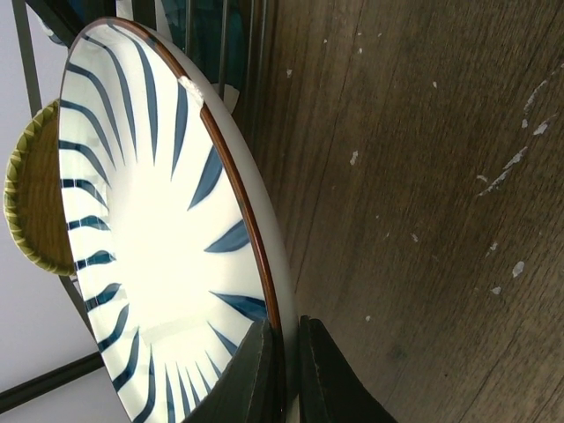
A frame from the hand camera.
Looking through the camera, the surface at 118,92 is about 149 mm away.
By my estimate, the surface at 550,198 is 147 mm from the camera.
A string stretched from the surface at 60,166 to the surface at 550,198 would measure 254 mm.
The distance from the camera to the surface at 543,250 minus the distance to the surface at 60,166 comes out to -50 mm.
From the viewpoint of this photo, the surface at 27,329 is 681 mm away.
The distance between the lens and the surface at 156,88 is 127 mm.
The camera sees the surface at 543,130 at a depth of 144 mm.
